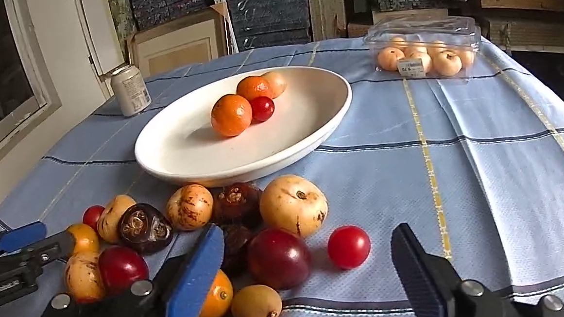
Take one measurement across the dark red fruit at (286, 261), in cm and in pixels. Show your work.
Actual span: about 4.0 cm
Opposite edges: (248, 248), (310, 270)
Span in the image = sqrt((310 - 248)^2 + (270 - 248)^2) = 66 px
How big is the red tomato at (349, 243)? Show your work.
Actual span: about 2.7 cm
Opposite edges: (335, 262), (362, 229)
Span in the image = sqrt((362 - 335)^2 + (262 - 229)^2) = 43 px
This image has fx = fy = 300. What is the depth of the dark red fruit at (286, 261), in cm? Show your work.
Depth = focal length * actual span / span in the image = 300 * 4.0 / 66 = 18.2 cm
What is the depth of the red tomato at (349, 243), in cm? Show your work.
Depth = focal length * actual span / span in the image = 300 * 2.7 / 43 = 18.8 cm
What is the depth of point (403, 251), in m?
0.10
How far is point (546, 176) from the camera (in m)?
0.20
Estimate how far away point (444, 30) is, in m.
0.38
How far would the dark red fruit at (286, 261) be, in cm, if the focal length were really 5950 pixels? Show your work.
Depth = focal length * actual span / span in the image = 5950 * 4.0 / 66 = 360.6 cm
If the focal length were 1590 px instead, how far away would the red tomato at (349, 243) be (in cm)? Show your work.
Depth = focal length * actual span / span in the image = 1590 * 2.7 / 43 = 99.8 cm
